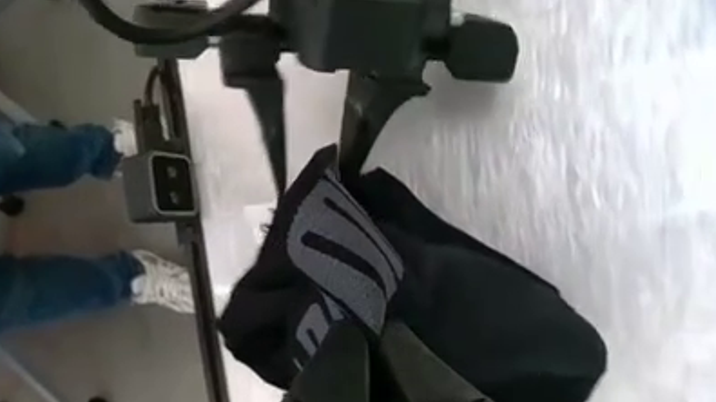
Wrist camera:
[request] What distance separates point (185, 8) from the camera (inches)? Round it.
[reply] 10 in from the camera.
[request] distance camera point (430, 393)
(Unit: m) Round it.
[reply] Approximately 0.07 m.
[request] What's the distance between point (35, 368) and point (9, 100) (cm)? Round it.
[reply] About 74 cm.
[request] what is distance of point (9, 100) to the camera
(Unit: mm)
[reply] 1481 mm, roughly.
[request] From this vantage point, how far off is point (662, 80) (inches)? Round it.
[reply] 13 in or so.
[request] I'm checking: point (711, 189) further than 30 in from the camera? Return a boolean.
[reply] False
